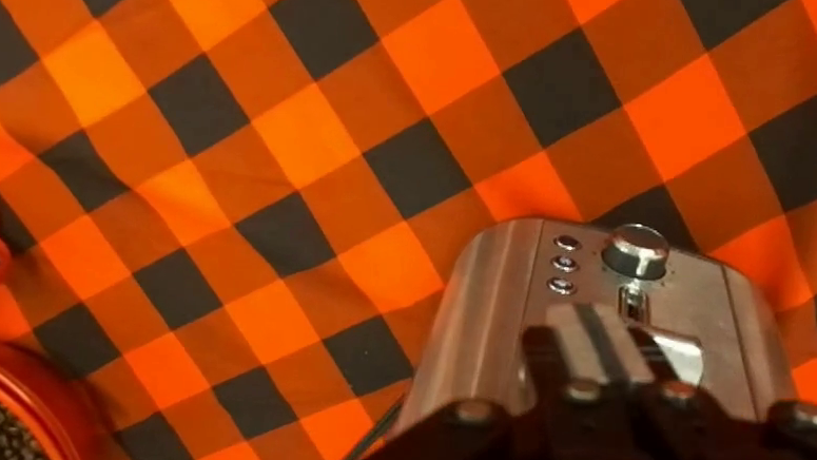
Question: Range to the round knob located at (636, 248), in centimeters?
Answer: ~32.4 centimeters

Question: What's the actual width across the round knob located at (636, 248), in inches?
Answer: ~1.0 inches

